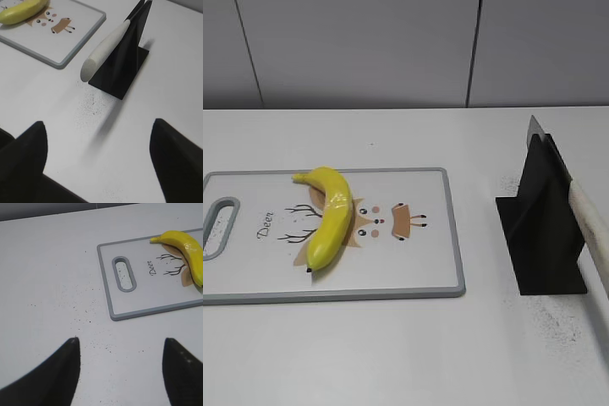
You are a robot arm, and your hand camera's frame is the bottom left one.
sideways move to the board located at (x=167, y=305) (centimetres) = 9.2 to the right
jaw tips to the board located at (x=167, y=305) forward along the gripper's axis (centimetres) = 27.2
